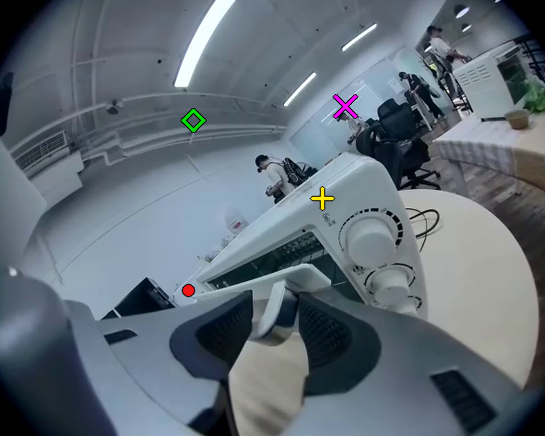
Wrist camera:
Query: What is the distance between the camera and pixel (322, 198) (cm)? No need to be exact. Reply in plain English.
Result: Pixel (322, 198) is at a depth of 11 centimetres.
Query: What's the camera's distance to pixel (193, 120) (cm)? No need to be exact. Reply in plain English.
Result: From the lens, pixel (193, 120) is about 266 centimetres away.
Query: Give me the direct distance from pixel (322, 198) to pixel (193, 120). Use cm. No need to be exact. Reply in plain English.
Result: Pixel (322, 198) and pixel (193, 120) are 390 centimetres apart.
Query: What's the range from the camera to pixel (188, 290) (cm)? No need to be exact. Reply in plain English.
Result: Looking through the camera, pixel (188, 290) is about 90 centimetres away.
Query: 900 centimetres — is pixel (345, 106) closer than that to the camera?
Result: yes
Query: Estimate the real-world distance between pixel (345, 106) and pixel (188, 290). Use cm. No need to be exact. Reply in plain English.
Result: A string stretched from pixel (345, 106) to pixel (188, 290) would measure 608 centimetres.
